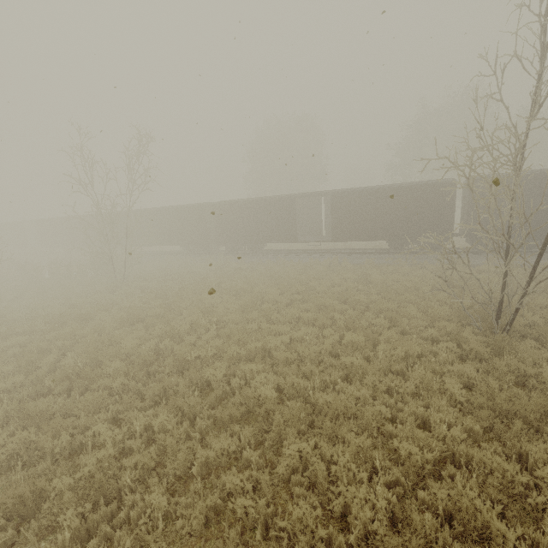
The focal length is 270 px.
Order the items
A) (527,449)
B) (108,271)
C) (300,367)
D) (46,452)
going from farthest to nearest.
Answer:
(108,271), (300,367), (46,452), (527,449)

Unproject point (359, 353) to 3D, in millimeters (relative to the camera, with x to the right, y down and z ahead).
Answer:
(2507, 2331, 8062)

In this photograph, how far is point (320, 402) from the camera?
5.83m

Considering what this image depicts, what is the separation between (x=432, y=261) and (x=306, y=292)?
33.4ft

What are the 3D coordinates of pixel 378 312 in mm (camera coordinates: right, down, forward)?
(4169, 1549, 10891)

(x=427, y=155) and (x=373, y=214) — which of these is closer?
(x=373, y=214)

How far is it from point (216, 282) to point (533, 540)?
598 inches

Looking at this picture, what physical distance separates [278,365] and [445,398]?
13.2 ft

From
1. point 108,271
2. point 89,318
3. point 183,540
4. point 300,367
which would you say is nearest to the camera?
point 183,540

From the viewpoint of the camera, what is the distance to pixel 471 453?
459cm

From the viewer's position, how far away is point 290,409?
5.65m

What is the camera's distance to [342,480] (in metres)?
4.45

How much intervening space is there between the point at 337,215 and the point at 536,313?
13037 mm

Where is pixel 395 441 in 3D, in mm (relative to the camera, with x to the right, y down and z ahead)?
(2068, 2857, 4676)

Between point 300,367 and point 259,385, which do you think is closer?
point 259,385

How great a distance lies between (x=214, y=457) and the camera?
505 cm

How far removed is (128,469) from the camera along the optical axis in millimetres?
4602

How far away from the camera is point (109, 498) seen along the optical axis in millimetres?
4703

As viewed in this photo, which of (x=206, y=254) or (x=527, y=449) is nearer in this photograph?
(x=527, y=449)

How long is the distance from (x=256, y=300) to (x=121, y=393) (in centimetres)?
708

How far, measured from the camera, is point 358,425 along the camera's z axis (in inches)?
211

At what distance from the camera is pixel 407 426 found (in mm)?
5352
